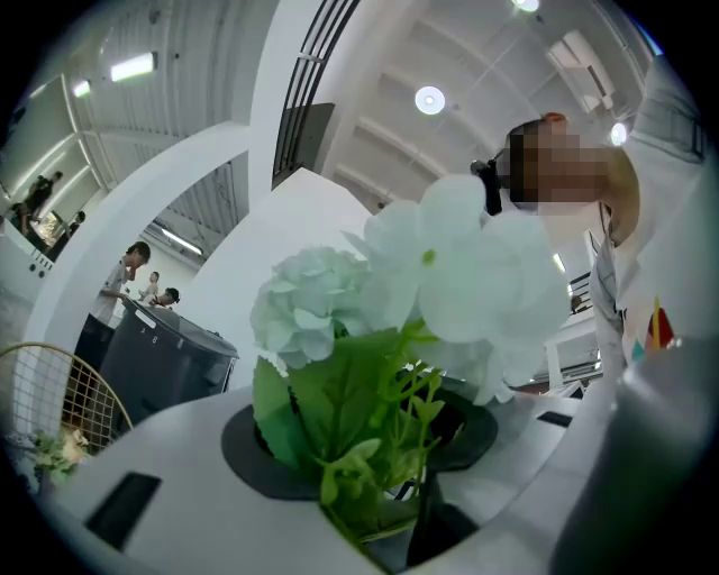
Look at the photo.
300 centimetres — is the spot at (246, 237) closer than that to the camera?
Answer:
Yes.
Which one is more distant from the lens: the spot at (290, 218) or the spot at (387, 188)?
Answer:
The spot at (387, 188).
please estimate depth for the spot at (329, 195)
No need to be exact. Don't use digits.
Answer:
Two hundred thirty-seven centimetres.
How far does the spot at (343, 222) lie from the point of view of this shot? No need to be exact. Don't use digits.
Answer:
Two hundred twenty-four centimetres.
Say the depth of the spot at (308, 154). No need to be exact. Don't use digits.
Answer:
Four hundred ten centimetres.
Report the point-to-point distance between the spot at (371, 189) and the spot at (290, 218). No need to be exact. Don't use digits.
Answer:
Four hundred eighteen centimetres.
